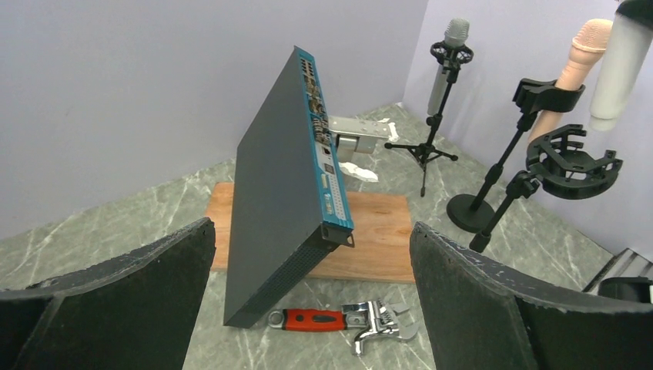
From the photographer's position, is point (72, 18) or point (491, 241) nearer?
point (72, 18)

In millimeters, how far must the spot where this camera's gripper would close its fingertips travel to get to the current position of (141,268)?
75

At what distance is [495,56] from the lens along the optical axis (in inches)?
31.94

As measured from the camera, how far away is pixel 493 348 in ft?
0.248

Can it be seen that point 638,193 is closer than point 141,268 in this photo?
No

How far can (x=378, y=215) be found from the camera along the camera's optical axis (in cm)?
72.8

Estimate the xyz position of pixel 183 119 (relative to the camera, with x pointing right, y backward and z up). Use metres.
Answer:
(-0.302, -0.703, 0.143)

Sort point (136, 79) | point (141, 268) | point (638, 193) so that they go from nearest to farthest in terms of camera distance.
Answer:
point (141, 268), point (136, 79), point (638, 193)

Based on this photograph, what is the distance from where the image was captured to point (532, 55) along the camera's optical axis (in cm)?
74.6

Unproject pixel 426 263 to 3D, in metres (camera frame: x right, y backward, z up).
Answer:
(0.038, -0.124, -0.028)

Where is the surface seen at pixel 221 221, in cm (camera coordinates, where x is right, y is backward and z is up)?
(-21.4, -68.1, -7.0)

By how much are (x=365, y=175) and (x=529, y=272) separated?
1.404 feet

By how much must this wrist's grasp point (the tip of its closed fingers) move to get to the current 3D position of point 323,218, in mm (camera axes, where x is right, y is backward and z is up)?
(3, -210, -16)

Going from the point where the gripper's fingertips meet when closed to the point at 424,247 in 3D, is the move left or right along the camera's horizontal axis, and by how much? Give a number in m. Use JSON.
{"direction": "right", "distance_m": 0.044}

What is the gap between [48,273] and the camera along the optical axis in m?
0.586

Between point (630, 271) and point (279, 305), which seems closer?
point (279, 305)

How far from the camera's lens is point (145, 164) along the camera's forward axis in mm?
713

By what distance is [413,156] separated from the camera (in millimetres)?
877

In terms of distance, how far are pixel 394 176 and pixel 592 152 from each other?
0.426m

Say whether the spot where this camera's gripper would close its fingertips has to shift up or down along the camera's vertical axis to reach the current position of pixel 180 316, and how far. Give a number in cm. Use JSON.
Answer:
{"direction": "down", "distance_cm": 2.7}

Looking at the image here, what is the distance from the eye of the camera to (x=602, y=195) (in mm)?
733

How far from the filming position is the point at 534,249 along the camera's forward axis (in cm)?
71.0

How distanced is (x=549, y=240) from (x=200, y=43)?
84.0 cm

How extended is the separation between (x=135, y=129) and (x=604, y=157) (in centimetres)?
77.4

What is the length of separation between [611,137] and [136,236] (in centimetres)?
98.8

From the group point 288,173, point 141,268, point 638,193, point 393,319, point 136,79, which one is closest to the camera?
point 141,268

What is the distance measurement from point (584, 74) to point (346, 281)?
0.518 metres
